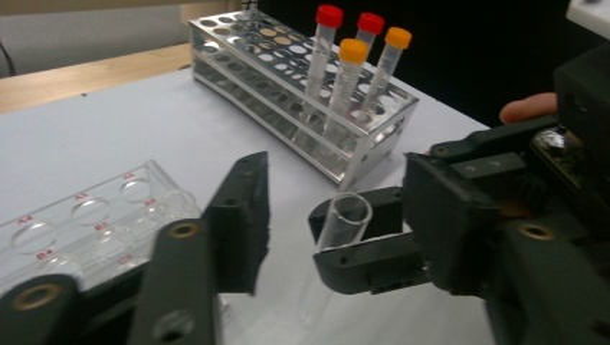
Point (30, 117) sits 292mm from the camera.
The distance between the lens and point (114, 29) is 1952mm.
Between point (144, 17) and point (114, 29), the distance is 274mm.
Point (30, 117) and point (564, 32) are 1006mm apart.
The distance from point (543, 204) to point (482, 249) is 77mm.
Point (144, 17) is at a depth of 2148mm.
The camera sees point (105, 101) at a depth of 329mm.
The camera is separated from point (564, 32) by 725mm.
